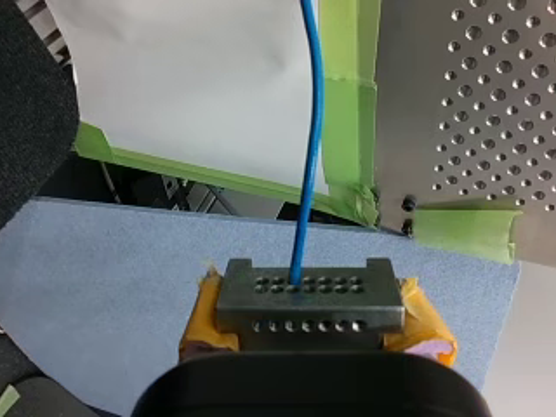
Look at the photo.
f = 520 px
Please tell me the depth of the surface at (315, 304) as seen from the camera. roughly 4.5 inches
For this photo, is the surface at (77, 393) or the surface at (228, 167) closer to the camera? the surface at (228, 167)
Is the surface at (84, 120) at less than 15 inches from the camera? no
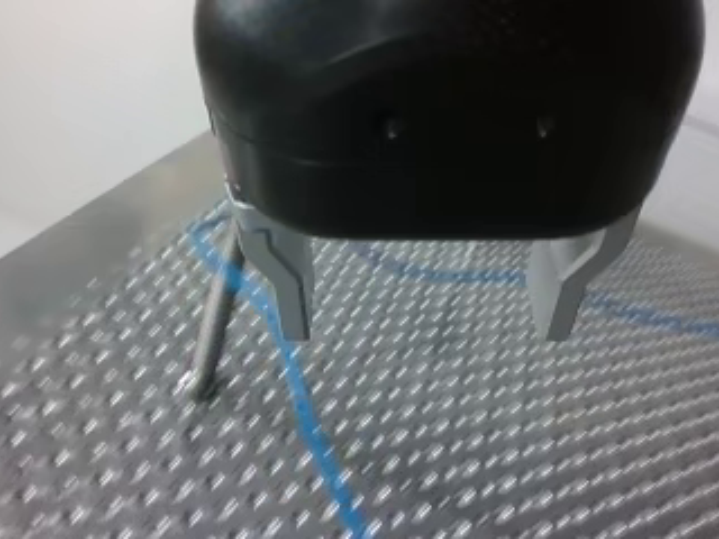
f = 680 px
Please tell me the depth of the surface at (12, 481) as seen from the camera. roughly 10.5 inches
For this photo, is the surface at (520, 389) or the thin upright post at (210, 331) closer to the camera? the thin upright post at (210, 331)
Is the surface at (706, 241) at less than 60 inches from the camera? yes
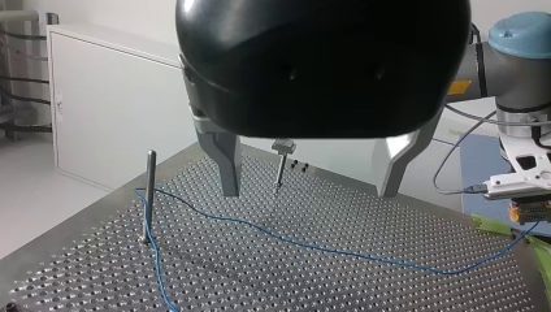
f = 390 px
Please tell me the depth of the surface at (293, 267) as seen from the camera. roughly 25.4 inches
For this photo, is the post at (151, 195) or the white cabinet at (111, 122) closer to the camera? the post
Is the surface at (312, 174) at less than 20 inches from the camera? no
